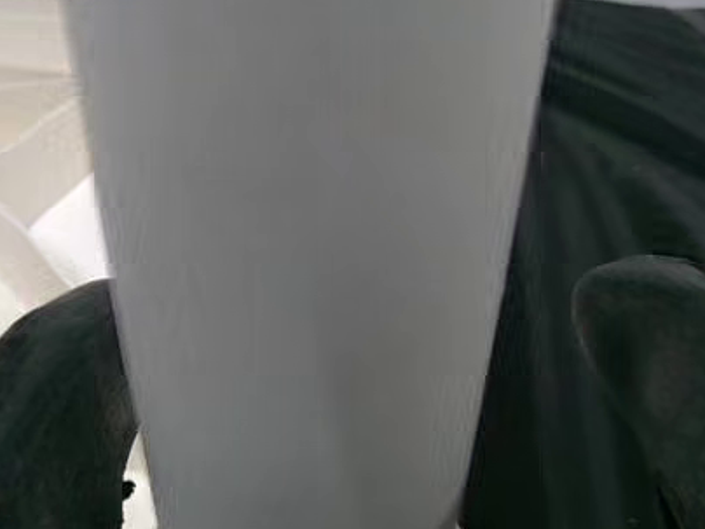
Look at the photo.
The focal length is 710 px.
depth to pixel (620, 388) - 9.0 cm.
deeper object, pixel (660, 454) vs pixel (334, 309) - Pixel (660, 454).
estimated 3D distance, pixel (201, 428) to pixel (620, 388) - 5.4 cm.
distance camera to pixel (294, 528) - 6.6 cm.
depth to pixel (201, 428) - 6.2 cm.
